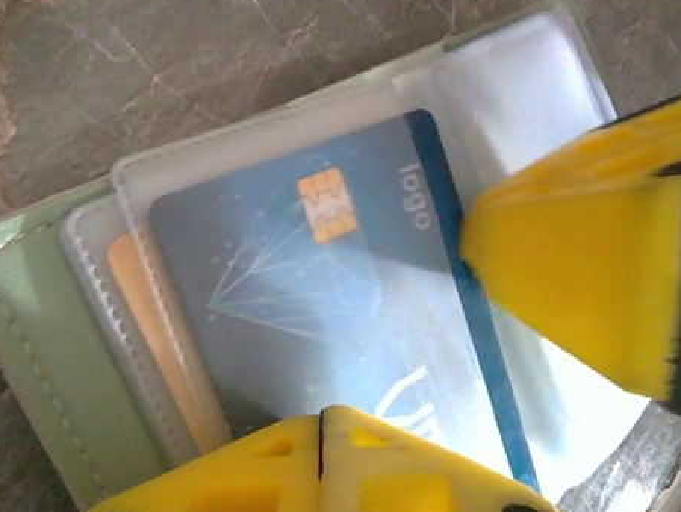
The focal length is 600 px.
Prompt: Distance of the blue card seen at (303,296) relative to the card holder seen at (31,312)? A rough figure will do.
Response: About 4 centimetres

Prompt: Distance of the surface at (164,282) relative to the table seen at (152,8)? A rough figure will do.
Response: About 5 centimetres

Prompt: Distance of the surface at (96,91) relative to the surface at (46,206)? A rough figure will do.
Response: About 2 centimetres

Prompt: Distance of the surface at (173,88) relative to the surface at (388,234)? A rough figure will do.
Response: About 5 centimetres

